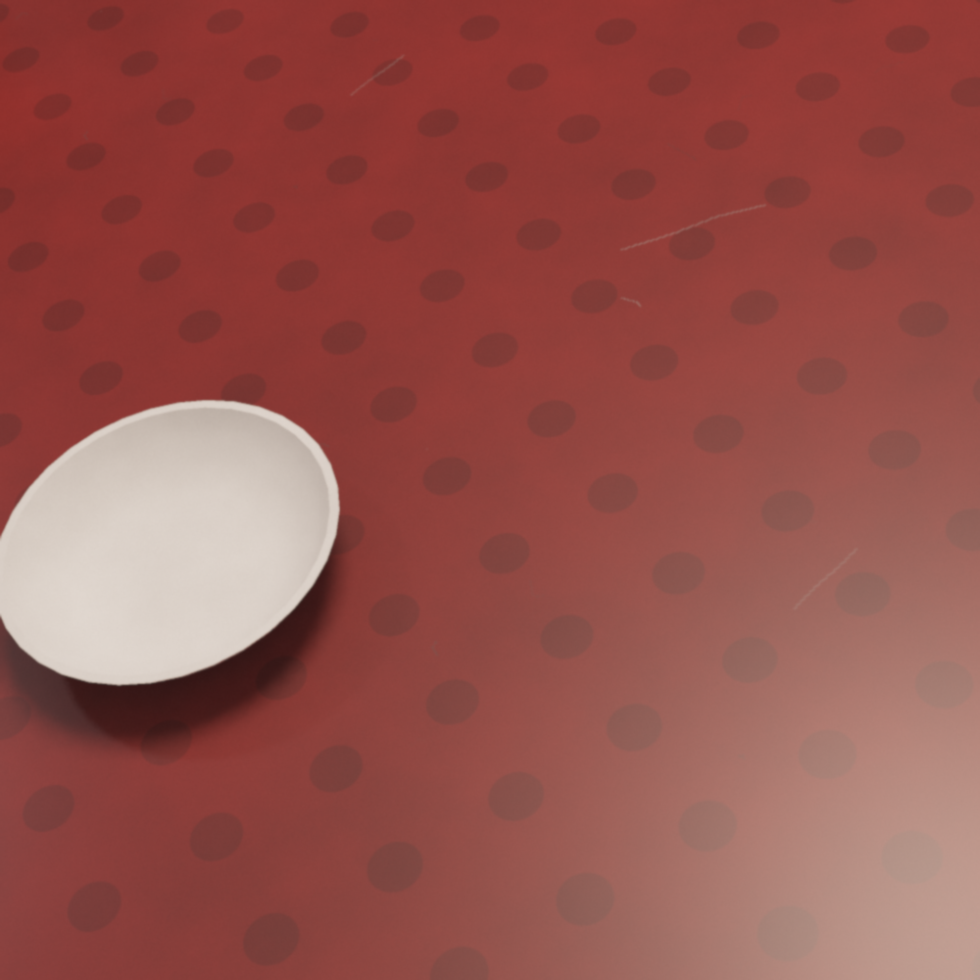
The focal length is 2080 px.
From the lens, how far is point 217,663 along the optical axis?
63.0 centimetres

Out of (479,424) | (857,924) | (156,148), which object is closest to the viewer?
(857,924)

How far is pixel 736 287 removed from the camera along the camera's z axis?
0.712 metres

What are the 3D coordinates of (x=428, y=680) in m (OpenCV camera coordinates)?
(-0.019, 0.058, 0.632)

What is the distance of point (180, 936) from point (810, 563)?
0.217m

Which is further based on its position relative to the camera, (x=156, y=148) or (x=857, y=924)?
(x=156, y=148)

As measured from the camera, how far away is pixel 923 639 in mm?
606

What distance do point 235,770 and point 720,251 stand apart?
0.821ft

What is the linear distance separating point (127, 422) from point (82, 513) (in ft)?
0.111

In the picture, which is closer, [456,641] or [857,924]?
[857,924]

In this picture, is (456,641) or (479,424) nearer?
(456,641)

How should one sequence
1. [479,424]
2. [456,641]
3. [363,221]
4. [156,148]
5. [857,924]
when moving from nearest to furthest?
[857,924], [456,641], [479,424], [363,221], [156,148]

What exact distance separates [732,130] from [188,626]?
0.903 feet

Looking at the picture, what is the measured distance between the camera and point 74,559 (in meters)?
0.684

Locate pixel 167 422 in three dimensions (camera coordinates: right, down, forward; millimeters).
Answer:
(-109, -23, 699)

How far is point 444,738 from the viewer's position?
61.8 centimetres

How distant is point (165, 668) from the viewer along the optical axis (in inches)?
25.21

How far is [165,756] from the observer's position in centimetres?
63.4

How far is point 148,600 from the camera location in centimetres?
66.9

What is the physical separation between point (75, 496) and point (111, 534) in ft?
0.059

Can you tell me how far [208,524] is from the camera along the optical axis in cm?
68.5

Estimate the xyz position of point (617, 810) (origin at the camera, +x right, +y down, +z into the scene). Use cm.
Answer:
(3.6, 9.1, 59.0)

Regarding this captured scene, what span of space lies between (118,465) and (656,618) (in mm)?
194
